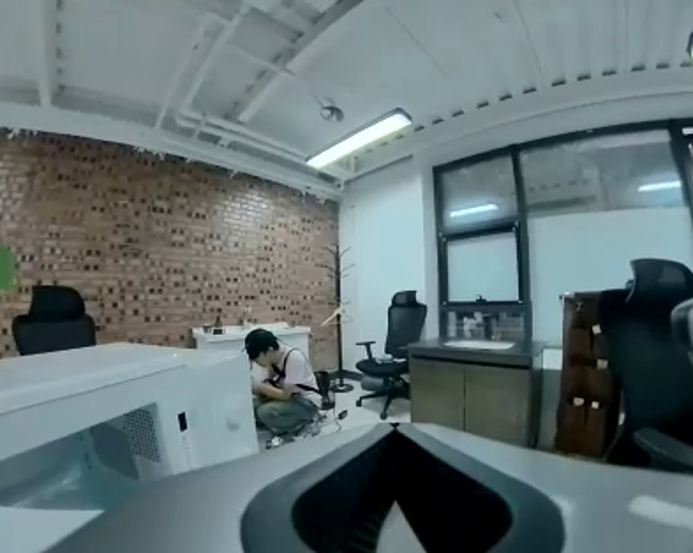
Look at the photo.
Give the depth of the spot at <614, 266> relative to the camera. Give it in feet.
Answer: It's 5.4 feet away.
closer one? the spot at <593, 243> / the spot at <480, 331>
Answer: It's the spot at <593, 243>.
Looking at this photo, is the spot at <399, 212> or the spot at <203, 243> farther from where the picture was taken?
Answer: the spot at <399, 212>
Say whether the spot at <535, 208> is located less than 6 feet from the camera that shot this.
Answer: No.
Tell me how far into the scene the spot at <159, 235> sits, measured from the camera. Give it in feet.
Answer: Looks like 7.5 feet.
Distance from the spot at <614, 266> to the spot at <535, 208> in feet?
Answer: About 3.1 feet apart.
